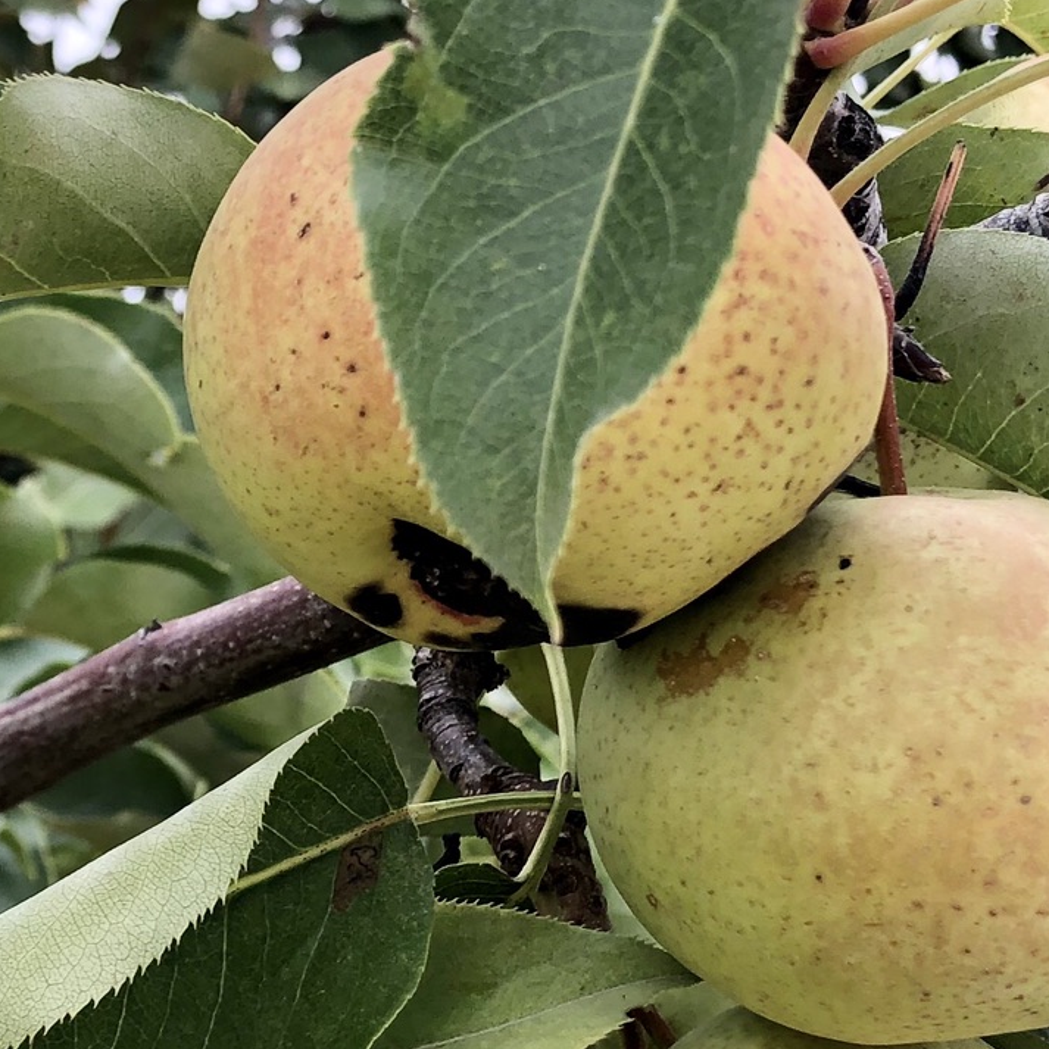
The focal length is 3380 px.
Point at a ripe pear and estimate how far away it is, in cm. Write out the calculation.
Pixel: (631, 473)
Edge pixels: (187, 375), (865, 427)
Apparent size = sqrt((865 - 187)^2 + (427 - 375)^2) = 680 px
Physical size ≈ 6.5 cm
Distance = focal length * physical size / apparent size = 3380 * 6.5 / 680 = 32.3 cm
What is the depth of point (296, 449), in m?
0.325
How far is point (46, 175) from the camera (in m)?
0.355
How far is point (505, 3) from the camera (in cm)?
27.5
